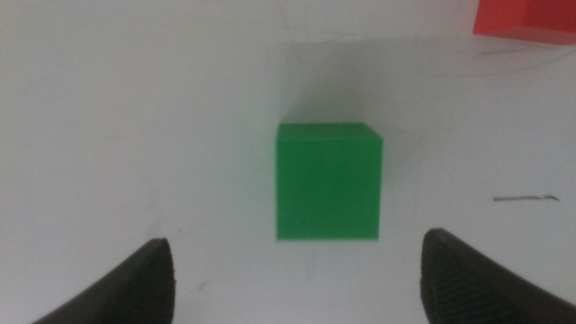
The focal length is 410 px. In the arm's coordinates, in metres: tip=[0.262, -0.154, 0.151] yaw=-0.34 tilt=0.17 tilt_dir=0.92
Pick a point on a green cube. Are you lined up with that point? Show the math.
Green cube: pixel (328, 182)
Where the gripper would land: (289, 199)
Offset right in the image ~ 0.019 m
Offset up in the image ~ 0.008 m
Image right, in the arm's axes = (cos(yaw), sin(yaw)) = (cos(-0.34), sin(-0.34)) = (0.943, -0.333)
Image up, in the arm's axes = (-sin(yaw), cos(yaw)) = (0.333, 0.943)
Move = offset right * image right + offset up * image up = 0.019 * (0.943, -0.333) + 0.008 * (0.333, 0.943) = (0.021, 0.001) m
Goal = tip + move = (0.262, -0.154) + (0.021, 0.001) = (0.283, -0.153) m
Distance to move = sqrt(0.021**2 + 0.001**2) = 0.021 m
Lined up (within 0.02 m)? 0.021 >= 0.02, so no
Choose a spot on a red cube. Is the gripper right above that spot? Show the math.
Red cube: pixel (531, 17)
Where the gripper would land: (289, 199)
Offset right in the image ~ 0.108 m
Offset up in the image ~ 0.076 m
Image right, in the arm's axes = (cos(yaw), sin(yaw)) = (cos(-0.34), sin(-0.34)) = (0.943, -0.333)
Image up, in the arm's axes = (-sin(yaw), cos(yaw)) = (0.333, 0.943)
Move = offset right * image right + offset up * image up = 0.108 * (0.943, -0.333) + 0.076 * (0.333, 0.943) = (0.127, 0.036) m
Goal = tip + move = (0.262, -0.154) + (0.127, 0.036) = (0.389, -0.118) m
Distance to move = sqrt(0.127**2 + 0.036**2) = 0.132 m
Lined up (within 0.02 m)? 0.132 >= 0.02, so no
